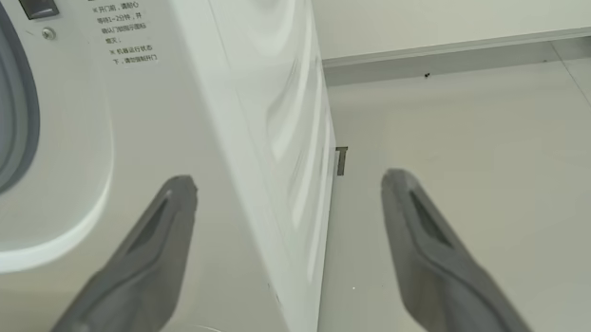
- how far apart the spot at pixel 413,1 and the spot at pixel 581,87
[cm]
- 37.2 centimeters
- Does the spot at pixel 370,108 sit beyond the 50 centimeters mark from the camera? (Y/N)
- Y
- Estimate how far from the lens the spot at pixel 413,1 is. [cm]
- 89.4 centimeters
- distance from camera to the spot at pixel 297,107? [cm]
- 55.1 centimeters
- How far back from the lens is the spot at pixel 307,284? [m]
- 0.545 meters
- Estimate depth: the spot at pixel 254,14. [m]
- 0.411 meters
